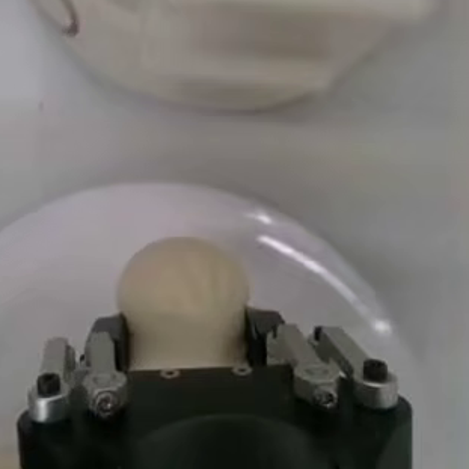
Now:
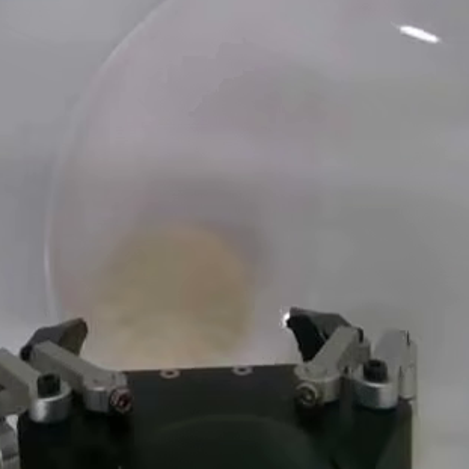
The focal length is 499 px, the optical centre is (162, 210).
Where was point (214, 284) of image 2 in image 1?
out of view
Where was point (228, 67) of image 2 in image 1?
[51, 287]
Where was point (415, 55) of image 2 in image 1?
hidden
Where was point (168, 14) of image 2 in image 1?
out of view
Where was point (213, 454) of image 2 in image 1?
on the gripper
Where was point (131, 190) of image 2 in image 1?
out of view
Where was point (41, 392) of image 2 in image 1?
on the gripper
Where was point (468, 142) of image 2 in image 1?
hidden
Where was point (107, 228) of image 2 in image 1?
out of view
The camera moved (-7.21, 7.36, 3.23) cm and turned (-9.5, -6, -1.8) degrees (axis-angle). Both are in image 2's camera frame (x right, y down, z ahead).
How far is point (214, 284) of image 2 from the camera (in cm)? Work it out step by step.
Same point in image 1: out of view, so can't triangulate
Estimated depth ~ 27.9 cm
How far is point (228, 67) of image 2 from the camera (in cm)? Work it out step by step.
Same point in image 1: (51, 287)
Lens distortion: small
Corrected for the turn = (51, 287) rotated by (9.5, 6, 1.8) degrees = (105, 200)
Parallax in y = 200 - 67 = 133 px
Pixels from centre = 200 - 210 = -10 px
Depth = (focal length * move down - pixels from centre * move ahead) / parallax = (499 * 7.36 - (-10) * 3.23) / 133 = (3672.64 - (-32.3)) / 133 = 3704.94 / 133 = 27.9 cm
